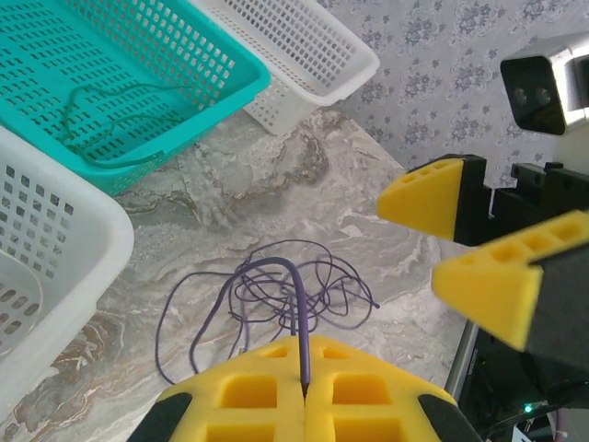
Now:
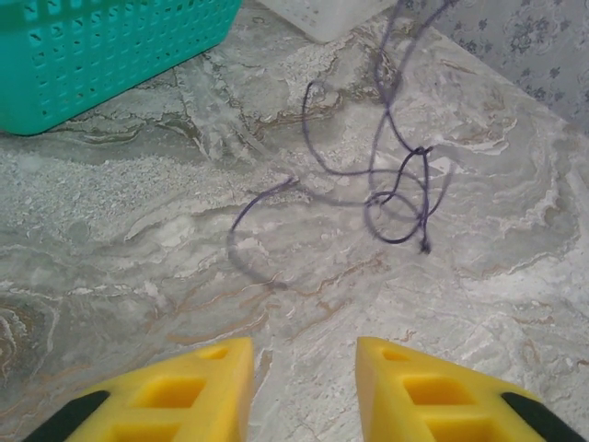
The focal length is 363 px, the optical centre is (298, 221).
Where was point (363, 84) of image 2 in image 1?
[302, 168]
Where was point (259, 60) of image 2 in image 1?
[232, 148]
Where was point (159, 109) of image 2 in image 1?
[169, 187]
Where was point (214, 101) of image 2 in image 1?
[204, 182]
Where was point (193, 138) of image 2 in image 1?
[192, 210]
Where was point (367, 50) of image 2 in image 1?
[306, 139]
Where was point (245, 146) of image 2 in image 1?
[225, 217]
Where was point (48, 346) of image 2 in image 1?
[121, 344]
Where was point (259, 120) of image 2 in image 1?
[234, 196]
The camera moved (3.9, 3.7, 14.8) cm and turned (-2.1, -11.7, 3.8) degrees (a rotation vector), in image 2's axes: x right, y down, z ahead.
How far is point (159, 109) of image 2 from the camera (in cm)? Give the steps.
In image 1: (169, 187)
Lens distortion: small
Corrected for the turn = (169, 187) rotated by (2.1, 11.7, -3.8) degrees = (245, 181)
Parallax in x = 245 - 159 = 86 px
Pixels from centre = 245 - 298 = -53 px
Depth = (focal length * move right - pixels from centre * move ahead) / parallax = (363 * 3.9 - (-53) * 14.8) / 86 = (1415.7 - (-784.4)) / 86 = 2200.1 / 86 = 25.6 cm
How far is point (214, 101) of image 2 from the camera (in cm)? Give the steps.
In image 1: (204, 182)
Lens distortion: small
Corrected for the turn = (204, 182) rotated by (2.1, 11.7, -3.8) degrees = (277, 174)
Parallax in y = 174 - 101 = 73 px
Pixels from centre = 174 - 221 = -47 px
Depth = (focal length * move down - pixels from centre * move ahead) / parallax = (363 * 3.7 - (-47) * 14.8) / 73 = (1343.1 - (-695.6)) / 73 = 2038.7 / 73 = 27.9 cm
